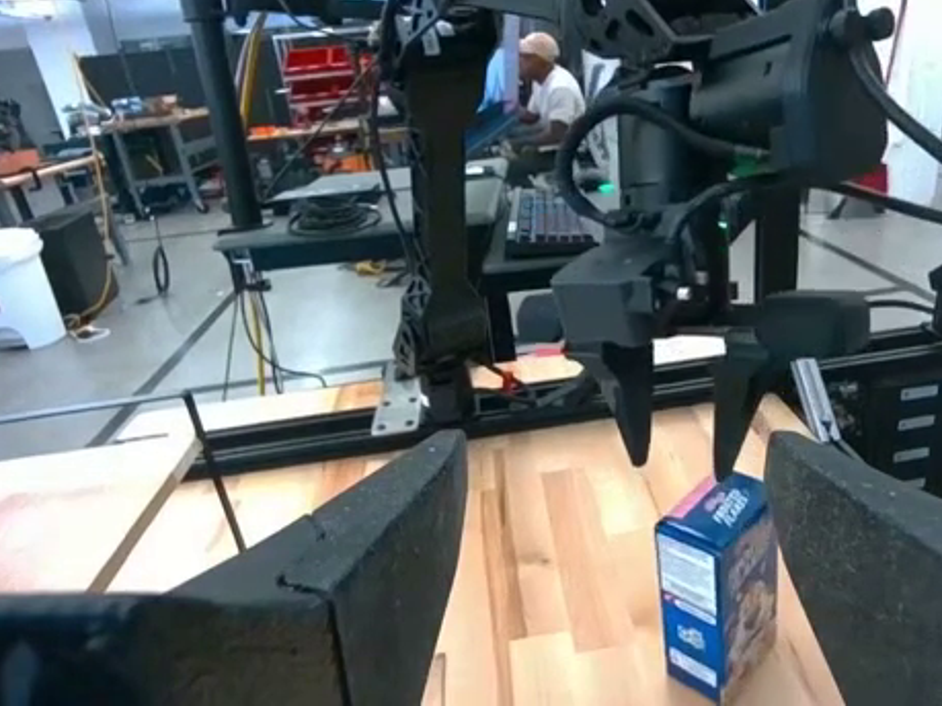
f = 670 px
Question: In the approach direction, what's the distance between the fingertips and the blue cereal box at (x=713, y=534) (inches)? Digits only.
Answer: 8.3

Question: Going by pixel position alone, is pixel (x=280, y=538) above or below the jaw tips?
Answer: below

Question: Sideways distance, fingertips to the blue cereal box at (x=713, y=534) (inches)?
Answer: right by 2.9

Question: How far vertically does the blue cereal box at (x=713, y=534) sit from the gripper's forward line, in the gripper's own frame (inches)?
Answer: down by 6.6

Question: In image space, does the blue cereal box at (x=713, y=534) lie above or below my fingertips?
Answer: below

